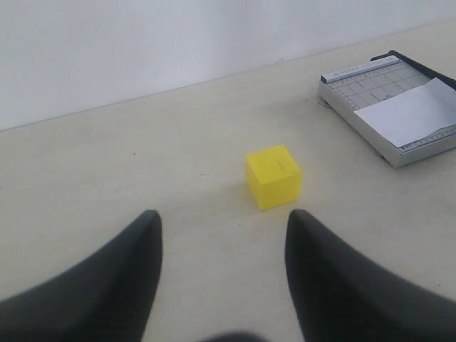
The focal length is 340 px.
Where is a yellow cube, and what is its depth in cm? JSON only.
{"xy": [274, 174], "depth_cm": 46.8}
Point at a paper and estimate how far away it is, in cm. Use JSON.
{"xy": [406, 117], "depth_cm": 56.3}
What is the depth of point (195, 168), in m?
0.567
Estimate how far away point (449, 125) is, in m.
0.545
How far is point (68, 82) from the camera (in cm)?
65.1
